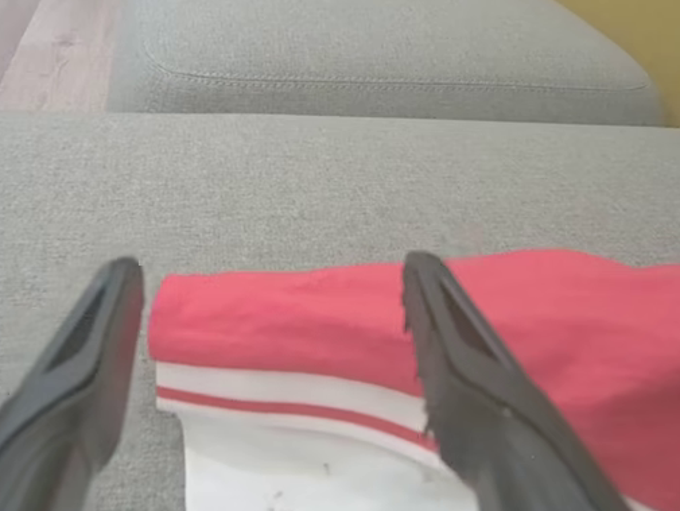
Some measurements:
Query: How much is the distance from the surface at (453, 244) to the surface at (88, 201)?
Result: Roughly 17.9 cm.
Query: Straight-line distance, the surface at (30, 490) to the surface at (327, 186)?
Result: Roughly 29.3 cm.
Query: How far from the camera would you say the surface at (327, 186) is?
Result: Roughly 35.2 cm.
